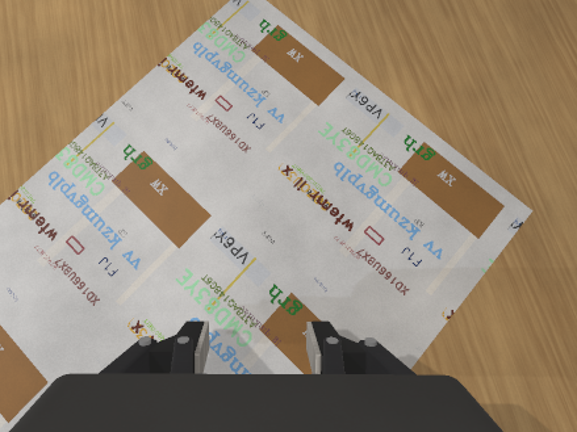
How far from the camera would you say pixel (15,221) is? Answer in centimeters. About 19 cm.
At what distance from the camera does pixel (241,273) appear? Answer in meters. About 0.20 m.
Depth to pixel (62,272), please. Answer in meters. About 0.19 m.
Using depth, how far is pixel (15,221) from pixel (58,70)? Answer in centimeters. About 9 cm.
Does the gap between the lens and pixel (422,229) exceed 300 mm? No.
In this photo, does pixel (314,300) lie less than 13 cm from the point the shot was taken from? No.
